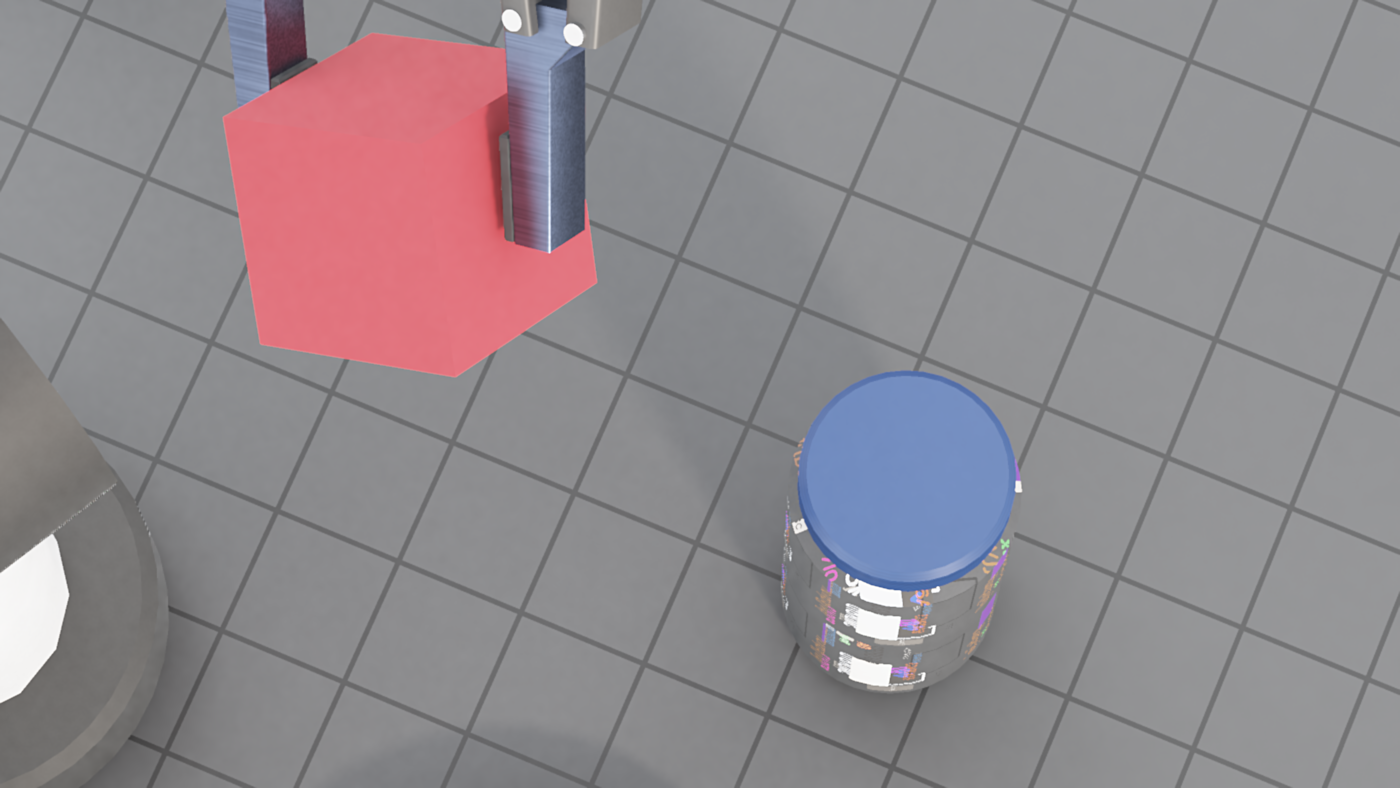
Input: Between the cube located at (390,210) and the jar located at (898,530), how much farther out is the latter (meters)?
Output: roughly 0.23m
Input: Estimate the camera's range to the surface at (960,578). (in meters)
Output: roughly 1.22m
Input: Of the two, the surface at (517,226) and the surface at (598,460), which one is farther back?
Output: the surface at (598,460)
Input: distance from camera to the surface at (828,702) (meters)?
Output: roughly 1.33m
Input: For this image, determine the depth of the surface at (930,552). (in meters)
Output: roughly 1.20m
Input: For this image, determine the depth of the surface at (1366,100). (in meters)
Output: roughly 1.38m
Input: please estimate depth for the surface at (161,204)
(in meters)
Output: roughly 1.37m
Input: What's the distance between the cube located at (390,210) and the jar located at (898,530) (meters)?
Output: roughly 0.27m
